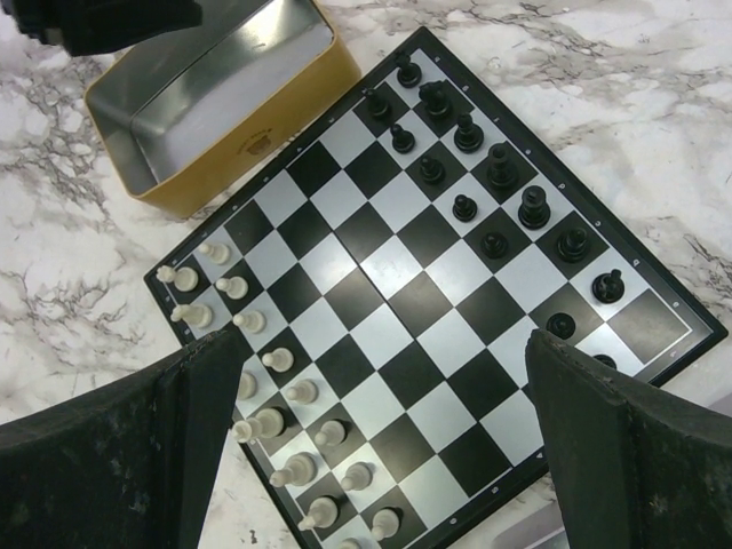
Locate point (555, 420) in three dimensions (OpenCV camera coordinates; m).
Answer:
(0.046, 0.036, 0.118)

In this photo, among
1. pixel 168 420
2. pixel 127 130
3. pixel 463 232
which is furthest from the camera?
pixel 127 130

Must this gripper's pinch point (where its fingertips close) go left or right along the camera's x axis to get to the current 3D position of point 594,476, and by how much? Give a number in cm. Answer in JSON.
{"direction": "right", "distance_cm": 4.0}

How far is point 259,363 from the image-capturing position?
34.9cm

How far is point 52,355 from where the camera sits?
0.433 meters

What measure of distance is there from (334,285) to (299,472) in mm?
122

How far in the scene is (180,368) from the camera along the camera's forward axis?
0.366ft

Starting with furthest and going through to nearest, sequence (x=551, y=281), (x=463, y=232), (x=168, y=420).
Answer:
1. (x=463, y=232)
2. (x=551, y=281)
3. (x=168, y=420)

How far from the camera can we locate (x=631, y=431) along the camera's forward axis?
7.8 centimetres

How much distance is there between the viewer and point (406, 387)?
0.312m

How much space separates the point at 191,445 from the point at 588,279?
0.246 m

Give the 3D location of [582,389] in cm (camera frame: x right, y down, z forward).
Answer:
(4.5, 2.4, 10.0)

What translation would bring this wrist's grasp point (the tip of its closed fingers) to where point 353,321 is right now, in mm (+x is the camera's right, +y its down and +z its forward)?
(-12, 12, 182)

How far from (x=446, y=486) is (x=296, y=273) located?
17.0 centimetres

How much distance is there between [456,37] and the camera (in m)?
0.359

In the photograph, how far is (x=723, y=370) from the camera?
0.886 ft

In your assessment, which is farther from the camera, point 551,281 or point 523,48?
point 523,48

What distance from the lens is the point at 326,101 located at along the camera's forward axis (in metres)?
0.373

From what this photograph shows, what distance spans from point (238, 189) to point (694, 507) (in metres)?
0.379

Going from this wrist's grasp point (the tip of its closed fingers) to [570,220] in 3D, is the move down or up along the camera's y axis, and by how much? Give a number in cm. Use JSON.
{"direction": "up", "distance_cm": 5.3}

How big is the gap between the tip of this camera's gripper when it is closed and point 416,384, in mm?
171

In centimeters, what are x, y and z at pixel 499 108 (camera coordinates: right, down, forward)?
(8.8, -11.0, 32.3)

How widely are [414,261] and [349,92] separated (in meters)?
0.138

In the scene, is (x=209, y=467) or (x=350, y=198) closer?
(x=209, y=467)

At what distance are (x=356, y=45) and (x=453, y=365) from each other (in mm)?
256

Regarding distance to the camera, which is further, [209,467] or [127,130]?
[127,130]

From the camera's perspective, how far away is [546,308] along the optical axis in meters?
0.292
